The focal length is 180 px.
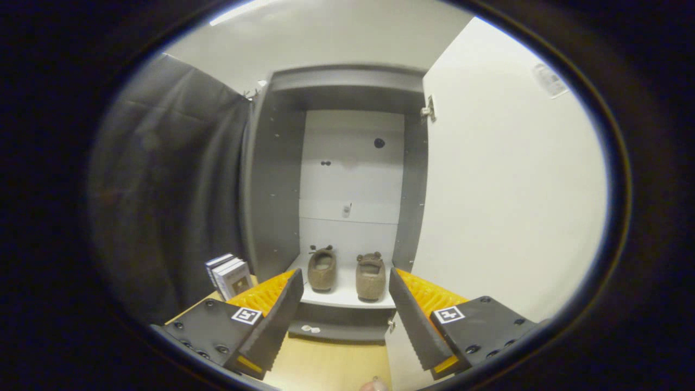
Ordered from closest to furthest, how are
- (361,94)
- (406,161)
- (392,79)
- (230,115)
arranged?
(392,79), (361,94), (406,161), (230,115)

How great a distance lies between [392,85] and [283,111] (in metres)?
0.26

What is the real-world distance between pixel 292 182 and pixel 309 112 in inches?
11.82

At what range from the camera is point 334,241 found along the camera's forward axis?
2.022ft

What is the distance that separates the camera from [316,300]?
13.82 inches

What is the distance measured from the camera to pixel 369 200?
59.0 centimetres

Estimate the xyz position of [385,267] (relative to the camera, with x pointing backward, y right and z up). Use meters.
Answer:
(-0.554, 0.113, -0.252)

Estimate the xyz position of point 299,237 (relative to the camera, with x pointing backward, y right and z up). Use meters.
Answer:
(-0.614, -0.190, -0.143)

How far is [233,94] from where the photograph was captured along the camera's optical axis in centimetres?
62.8

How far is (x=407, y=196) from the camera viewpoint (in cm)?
49.5

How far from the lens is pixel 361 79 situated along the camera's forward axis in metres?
0.25

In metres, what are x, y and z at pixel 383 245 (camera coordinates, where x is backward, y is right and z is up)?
(-0.608, 0.112, -0.173)

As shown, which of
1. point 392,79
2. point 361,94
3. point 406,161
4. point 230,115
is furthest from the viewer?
point 230,115

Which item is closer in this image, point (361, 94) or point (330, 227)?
point (361, 94)

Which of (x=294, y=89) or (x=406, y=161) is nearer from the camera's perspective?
(x=294, y=89)

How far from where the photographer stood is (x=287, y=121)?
0.40 m

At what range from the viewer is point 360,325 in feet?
1.45

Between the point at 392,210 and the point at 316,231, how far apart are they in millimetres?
276

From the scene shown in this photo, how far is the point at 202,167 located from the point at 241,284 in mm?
625

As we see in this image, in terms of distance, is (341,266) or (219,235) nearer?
(341,266)

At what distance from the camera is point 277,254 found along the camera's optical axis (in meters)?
0.42

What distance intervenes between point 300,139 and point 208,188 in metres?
0.57

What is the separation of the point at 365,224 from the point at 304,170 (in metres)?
0.29
